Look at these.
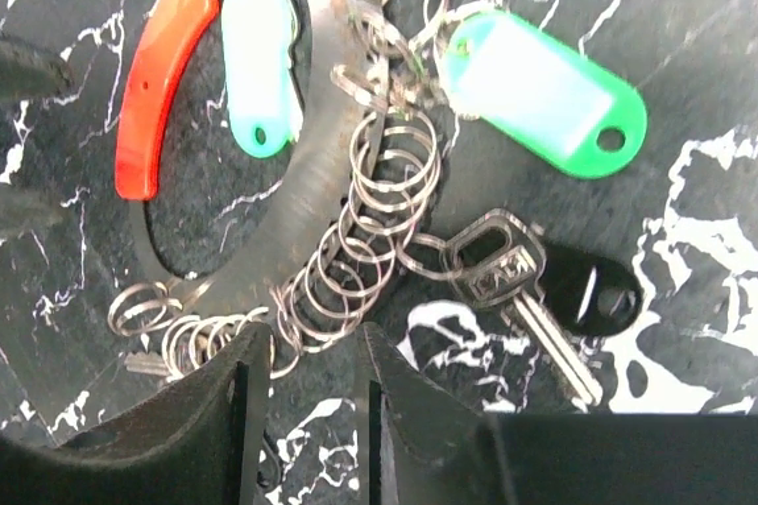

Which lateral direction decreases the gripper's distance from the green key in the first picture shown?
right

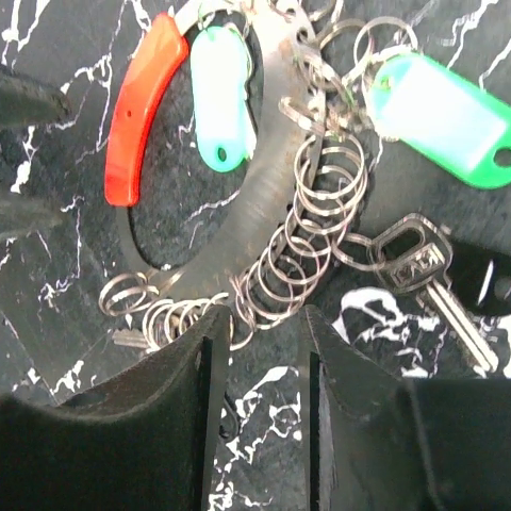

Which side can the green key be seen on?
right

